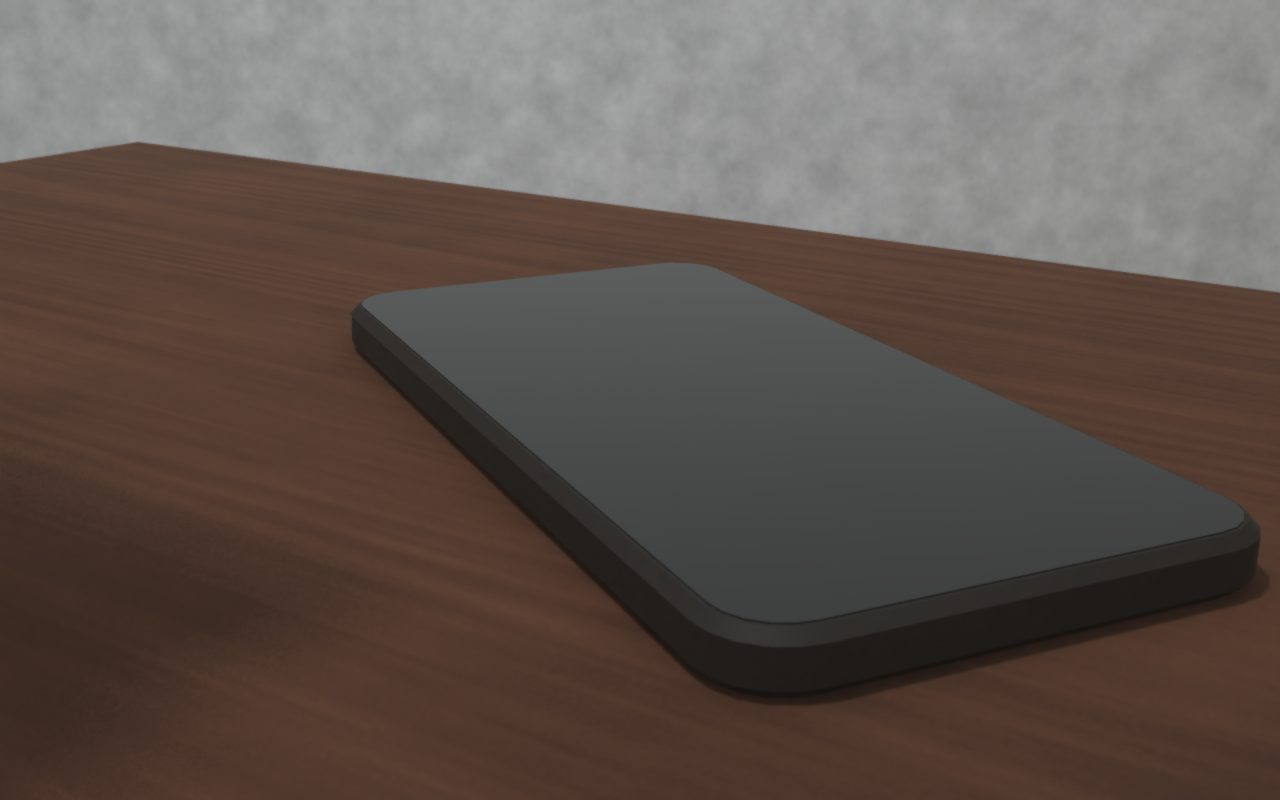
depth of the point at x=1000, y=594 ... 164 millimeters
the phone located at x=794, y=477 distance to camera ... 194 millimeters
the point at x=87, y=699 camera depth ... 158 millimeters
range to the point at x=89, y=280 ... 329 millimeters
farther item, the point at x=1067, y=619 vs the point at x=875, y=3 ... The point at x=875, y=3
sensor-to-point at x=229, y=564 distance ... 189 millimeters
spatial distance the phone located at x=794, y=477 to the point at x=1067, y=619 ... 40 millimeters
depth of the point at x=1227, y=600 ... 179 millimeters
